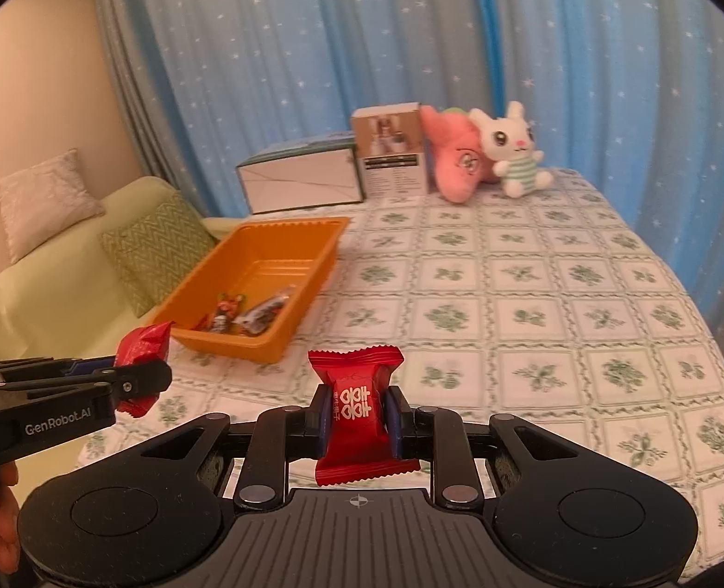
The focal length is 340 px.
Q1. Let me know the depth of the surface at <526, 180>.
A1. Close to 591 mm.

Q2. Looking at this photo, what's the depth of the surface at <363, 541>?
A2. Maybe 44 mm.

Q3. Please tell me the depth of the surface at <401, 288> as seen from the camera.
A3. It's about 462 mm away.

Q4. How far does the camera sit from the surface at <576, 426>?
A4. Approximately 254 mm.

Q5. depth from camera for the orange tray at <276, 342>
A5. Close to 367 mm.

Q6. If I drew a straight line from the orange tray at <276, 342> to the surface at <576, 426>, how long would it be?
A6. 317 mm

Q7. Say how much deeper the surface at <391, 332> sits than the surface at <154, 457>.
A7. It's 336 mm farther away.

